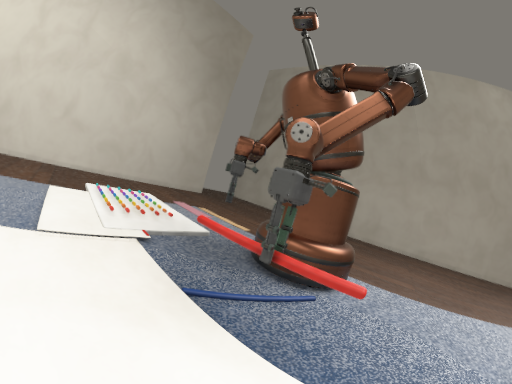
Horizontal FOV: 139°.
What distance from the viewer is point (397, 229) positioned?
2471mm

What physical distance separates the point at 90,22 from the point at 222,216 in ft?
8.834

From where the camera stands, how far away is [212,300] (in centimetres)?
54.0

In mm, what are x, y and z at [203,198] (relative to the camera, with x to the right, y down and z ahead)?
(-686, 85, 2706)

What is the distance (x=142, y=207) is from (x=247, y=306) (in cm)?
94.8

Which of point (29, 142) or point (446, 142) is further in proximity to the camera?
point (446, 142)

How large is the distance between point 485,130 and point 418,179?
4.842ft

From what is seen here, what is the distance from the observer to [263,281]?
764 mm

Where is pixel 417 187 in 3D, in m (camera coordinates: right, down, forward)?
(2.262, -0.063, 2.363)

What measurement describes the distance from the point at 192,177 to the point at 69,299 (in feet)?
9.407

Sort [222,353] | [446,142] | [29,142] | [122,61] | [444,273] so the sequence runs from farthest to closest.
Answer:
1. [446,142]
2. [122,61]
3. [444,273]
4. [29,142]
5. [222,353]

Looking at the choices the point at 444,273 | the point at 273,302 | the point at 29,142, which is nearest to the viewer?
the point at 273,302

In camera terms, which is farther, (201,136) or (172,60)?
(201,136)

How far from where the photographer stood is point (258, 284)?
2.386 ft

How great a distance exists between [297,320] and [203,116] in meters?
2.948

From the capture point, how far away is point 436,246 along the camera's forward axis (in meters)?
2.073

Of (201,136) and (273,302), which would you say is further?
(201,136)

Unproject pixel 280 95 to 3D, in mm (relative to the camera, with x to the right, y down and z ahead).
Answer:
(505, -1989, 4035)

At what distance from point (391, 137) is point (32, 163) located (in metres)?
4.459

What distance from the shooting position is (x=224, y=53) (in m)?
2.838

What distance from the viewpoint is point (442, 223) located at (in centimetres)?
206.7

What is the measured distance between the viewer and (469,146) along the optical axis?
6.132ft

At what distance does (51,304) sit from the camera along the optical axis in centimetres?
22.7
